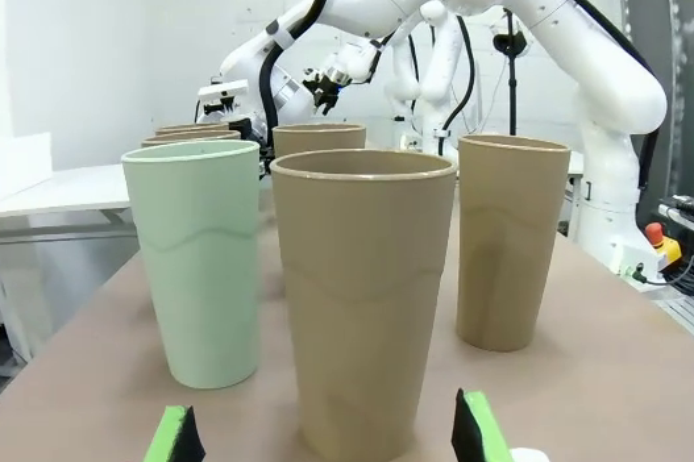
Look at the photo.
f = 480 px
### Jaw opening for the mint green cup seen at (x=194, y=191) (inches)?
2.9in

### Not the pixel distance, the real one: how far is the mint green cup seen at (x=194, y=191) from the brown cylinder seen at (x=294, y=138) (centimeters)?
16.4cm

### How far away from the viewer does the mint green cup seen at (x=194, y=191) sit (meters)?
0.263m

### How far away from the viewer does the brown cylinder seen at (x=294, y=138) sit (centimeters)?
40.0cm

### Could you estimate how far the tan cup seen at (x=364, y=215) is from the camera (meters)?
0.185m

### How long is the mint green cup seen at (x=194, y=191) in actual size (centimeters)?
17.6cm

